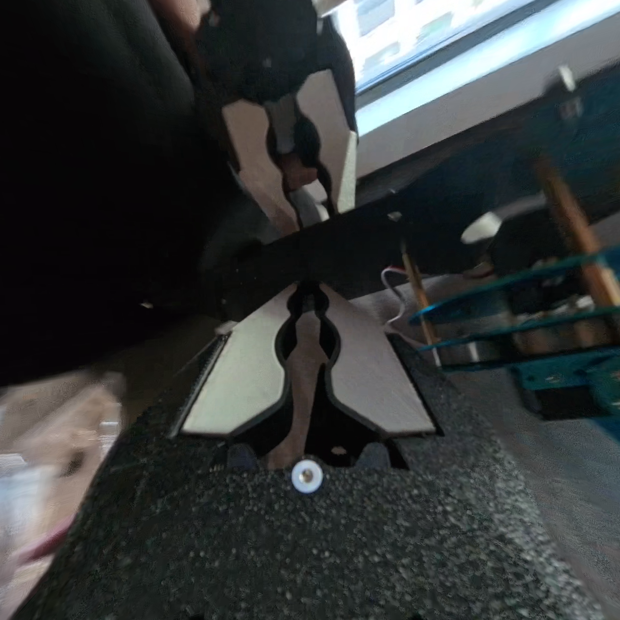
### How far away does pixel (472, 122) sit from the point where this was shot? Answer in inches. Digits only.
58

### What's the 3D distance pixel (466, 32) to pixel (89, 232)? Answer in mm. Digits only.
2037

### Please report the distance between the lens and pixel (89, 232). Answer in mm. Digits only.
196

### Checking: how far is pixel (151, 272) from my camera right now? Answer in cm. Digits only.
26

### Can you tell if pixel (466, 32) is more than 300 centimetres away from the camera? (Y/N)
N

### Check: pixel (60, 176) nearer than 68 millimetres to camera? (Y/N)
N

